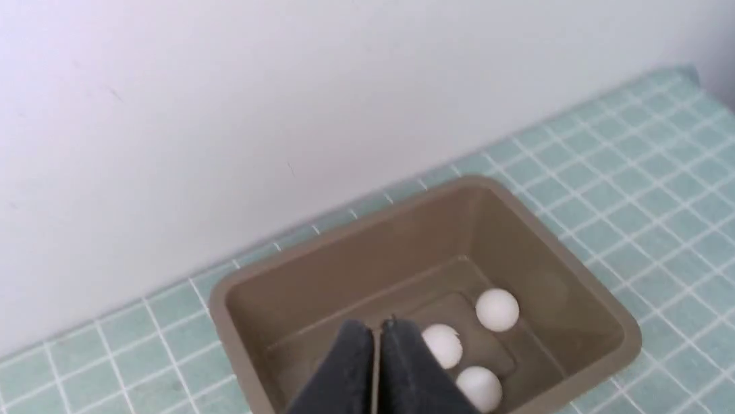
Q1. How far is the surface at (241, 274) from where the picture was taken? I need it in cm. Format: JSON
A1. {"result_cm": 52.8}

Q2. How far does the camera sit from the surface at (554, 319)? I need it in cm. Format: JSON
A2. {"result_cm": 57.1}

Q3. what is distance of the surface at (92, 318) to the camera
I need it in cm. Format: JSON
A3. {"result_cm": 60.2}

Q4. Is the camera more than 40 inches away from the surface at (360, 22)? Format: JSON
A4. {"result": false}

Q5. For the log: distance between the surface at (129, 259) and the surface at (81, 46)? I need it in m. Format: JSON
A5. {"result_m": 0.229}

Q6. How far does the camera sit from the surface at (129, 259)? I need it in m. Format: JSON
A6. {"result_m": 0.577}

